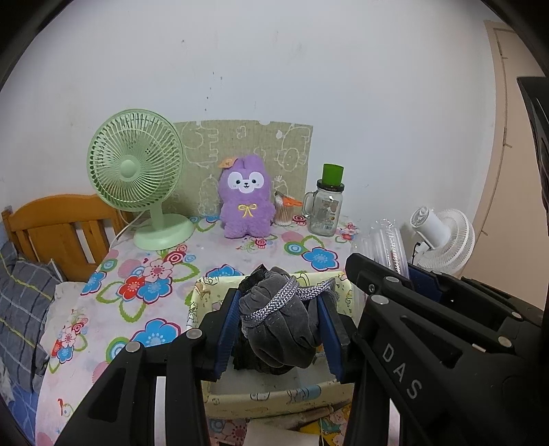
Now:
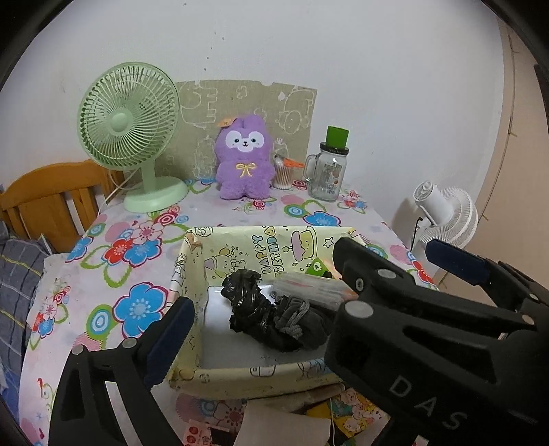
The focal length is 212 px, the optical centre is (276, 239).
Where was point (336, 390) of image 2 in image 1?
[325, 412]
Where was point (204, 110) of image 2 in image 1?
[206, 151]
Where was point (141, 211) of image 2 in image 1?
[151, 249]
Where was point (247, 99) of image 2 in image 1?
[246, 139]
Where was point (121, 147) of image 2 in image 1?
[131, 191]
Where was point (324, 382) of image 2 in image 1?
[313, 405]
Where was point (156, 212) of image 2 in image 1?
[165, 250]
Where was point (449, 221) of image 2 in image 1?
[446, 243]
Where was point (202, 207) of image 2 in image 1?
[208, 246]
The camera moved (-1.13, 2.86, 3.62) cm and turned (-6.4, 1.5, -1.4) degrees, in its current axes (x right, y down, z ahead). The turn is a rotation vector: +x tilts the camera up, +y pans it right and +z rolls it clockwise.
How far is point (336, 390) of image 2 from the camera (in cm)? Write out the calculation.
Same point in image 1: (325, 412)
Lens distortion: too large to triangulate
Estimated depth ≈ 15.5 cm
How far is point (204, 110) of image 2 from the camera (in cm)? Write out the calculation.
Same point in image 1: (206, 151)
Lens distortion: too large to triangulate
Estimated depth ≈ 45.5 cm
